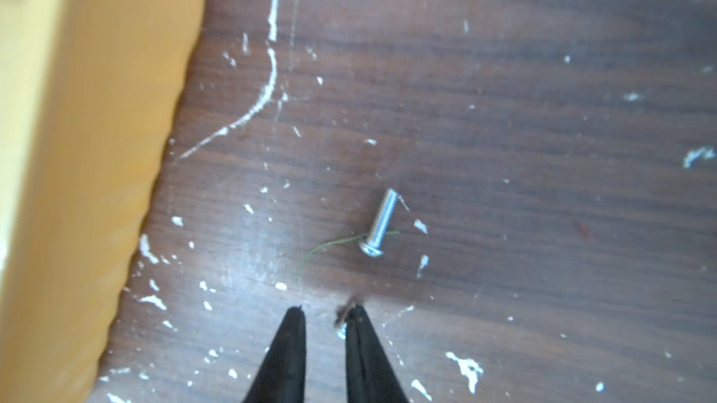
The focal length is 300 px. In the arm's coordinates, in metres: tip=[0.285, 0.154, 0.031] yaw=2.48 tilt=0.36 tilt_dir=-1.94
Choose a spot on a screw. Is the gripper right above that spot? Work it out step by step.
Screw: pixel (369, 246)
Where the gripper would land: (328, 286)
Offset right in the image ≈ 0.016 m
Offset up in the image ≈ 0.019 m
Image right, in the arm's axes = (cos(yaw), sin(yaw)) = (cos(2.48), sin(2.48)) = (-0.789, 0.614)
Image up, in the arm's axes = (-sin(yaw), cos(yaw)) = (-0.614, -0.789)
Move = offset right × image right + offset up × image up = 0.016 × (-0.789, 0.614) + 0.019 × (-0.614, -0.789) = (-0.024, -0.005) m
Target = tip + move = (0.285, 0.154) + (-0.024, -0.005) = (0.261, 0.149) m
Length of the move = √((-0.024)² + (-0.005)²) = 0.025 m
Lined up (within 0.02 m)? 0.025 ≥ 0.02, so no
